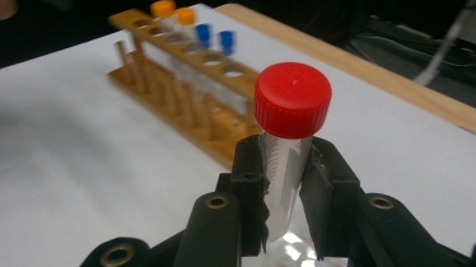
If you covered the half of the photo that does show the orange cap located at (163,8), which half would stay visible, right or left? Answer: right
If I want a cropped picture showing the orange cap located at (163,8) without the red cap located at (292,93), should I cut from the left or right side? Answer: right
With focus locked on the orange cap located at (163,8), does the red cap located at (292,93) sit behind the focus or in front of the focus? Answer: in front of the focus
